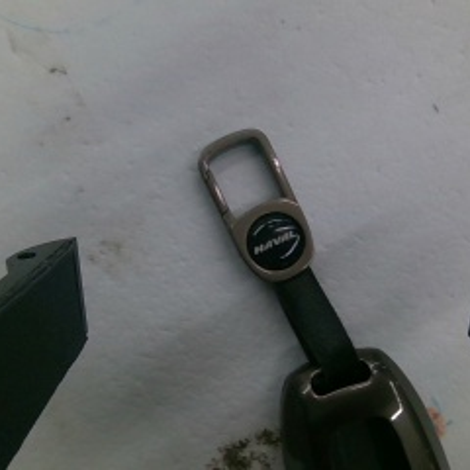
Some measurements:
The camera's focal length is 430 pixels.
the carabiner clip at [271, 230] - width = 21 mm
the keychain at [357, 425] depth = 108 mm
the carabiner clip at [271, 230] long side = 44 mm
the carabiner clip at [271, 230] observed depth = 116 mm
